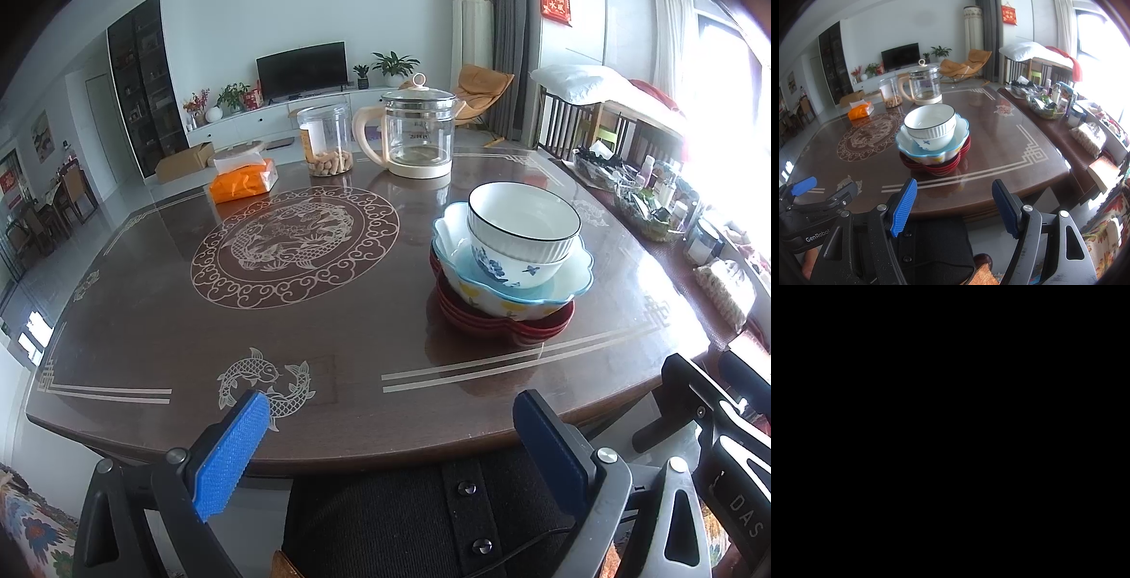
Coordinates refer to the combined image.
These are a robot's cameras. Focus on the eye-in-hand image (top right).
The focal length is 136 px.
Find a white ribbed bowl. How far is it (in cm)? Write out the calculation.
Pixel: (930, 122)
Endpoints: (905, 126), (955, 117)
Size in pixels = √((955 - 905)² + (126 - 117)²) = 51 px
Physical size ≈ 10.7 cm
Depth = focal length · physical size / size in pixels = 136 · 10.7 / 51 = 28.5 cm
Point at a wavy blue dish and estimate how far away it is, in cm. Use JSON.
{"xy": [960, 131], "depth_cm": 30.1}
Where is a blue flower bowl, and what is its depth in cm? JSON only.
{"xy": [930, 142], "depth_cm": 26.8}
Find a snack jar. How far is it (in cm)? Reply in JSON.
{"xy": [889, 93], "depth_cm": 61.2}
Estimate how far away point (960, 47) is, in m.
2.415
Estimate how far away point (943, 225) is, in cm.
25.2
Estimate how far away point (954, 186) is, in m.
0.297
